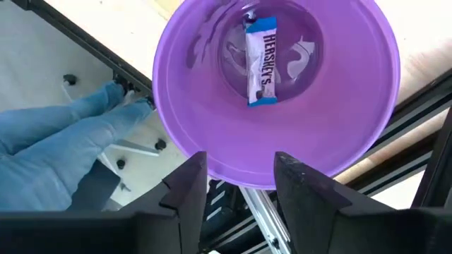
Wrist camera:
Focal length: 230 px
1. To reach the blue-and-white wrapped candy, does the round purple plastic bucket at column 353, row 141 need to go left or right, judging by the image?
(1) right (2) left
2
2. Starting at the blue-and-white wrapped candy in the picture, would you move down or up to reach the round purple plastic bucket at column 353, row 141?
(1) up (2) down
2
